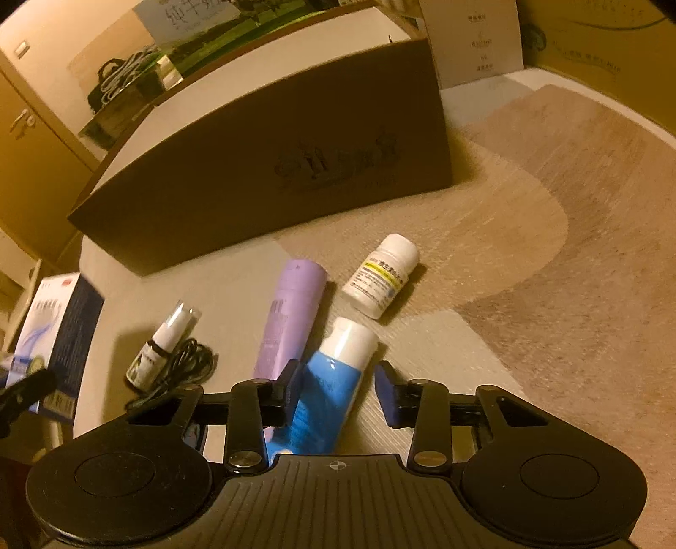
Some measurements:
15cm: is pixel <524, 158> farther than that from the camera? Answer: Yes.
Could you estimate how far pixel <192, 95> is from the camera? Answer in a sentence. Answer: The depth of pixel <192, 95> is 34.7cm.
Could you estimate how far pixel <159, 135> is from the camera? Answer in a sentence. Answer: Pixel <159, 135> has a depth from the camera of 36.1cm.
From this vantage point, how far off is pixel <236, 33>? Answer in a sentence. Answer: Relative to the camera, pixel <236, 33> sits at a depth of 40.4cm.
Estimate how far from the lens pixel <333, 202> is. Answer in a sentence. Answer: Pixel <333, 202> has a depth from the camera of 23.4cm.
Pixel <589, 394> or pixel <97, 343>, which one's closer? Answer in a sentence. Answer: Of pixel <97, 343> and pixel <589, 394>, the shallower in depth is pixel <589, 394>.
Based on this photo, what's the distance between pixel <97, 343> and pixel <589, 394>? Answer in a sentence. Answer: The segment joining pixel <97, 343> and pixel <589, 394> has a length of 45.7cm.
